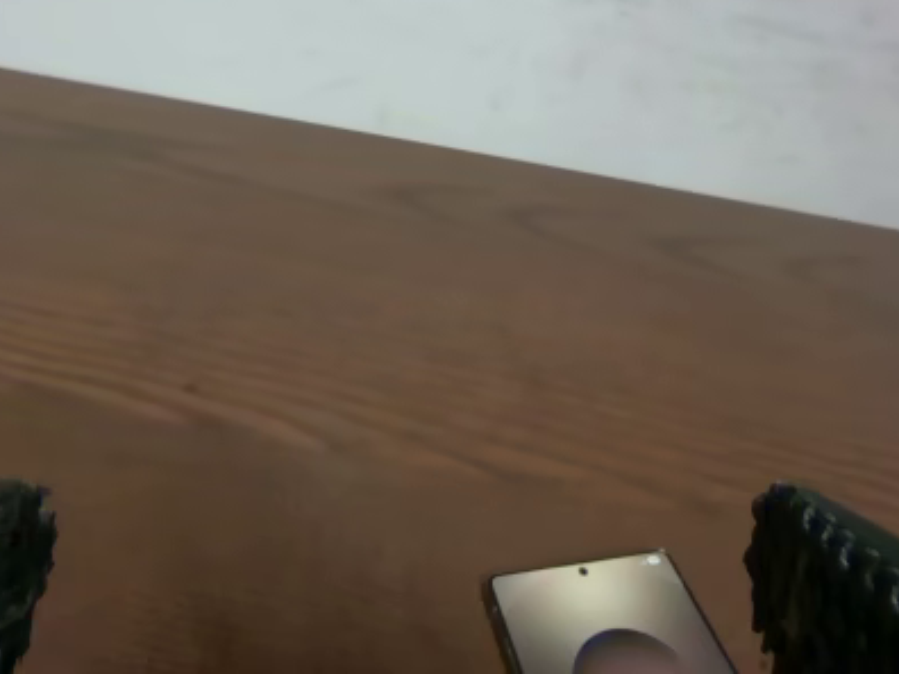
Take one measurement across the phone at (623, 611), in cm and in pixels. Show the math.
Actual size ≈ 7.8 cm
Opposite edges: (489, 611), (700, 611)
Size in pixels = 700 - 489 = 211 px
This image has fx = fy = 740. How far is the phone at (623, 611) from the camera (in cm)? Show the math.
Distance = focal length × actual size / size in pixels = 740 × 7.8 / 211 = 27.4 cm
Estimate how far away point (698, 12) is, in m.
0.551
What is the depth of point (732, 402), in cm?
39.0
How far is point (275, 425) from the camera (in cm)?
32.9
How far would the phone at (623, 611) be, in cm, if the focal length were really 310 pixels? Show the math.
Distance = focal length × actual size / size in pixels = 310 × 7.8 / 211 = 11.5 cm
